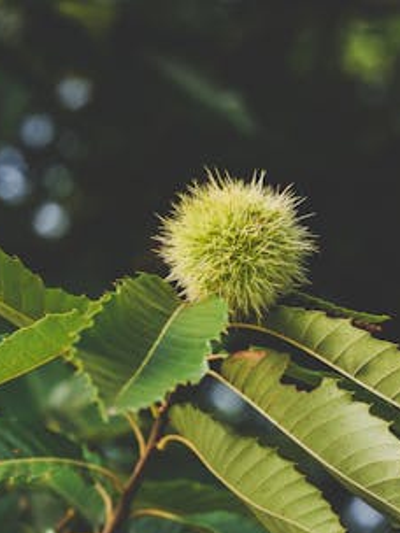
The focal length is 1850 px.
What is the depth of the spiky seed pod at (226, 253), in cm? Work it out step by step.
Edges: (157, 246), (317, 246)
Actual size ≈ 6.0 cm
Size in the image = 317 - 157 = 160 px
Depth = focal length * actual size / size in the image = 1850 * 6.0 / 160 = 69.4 cm
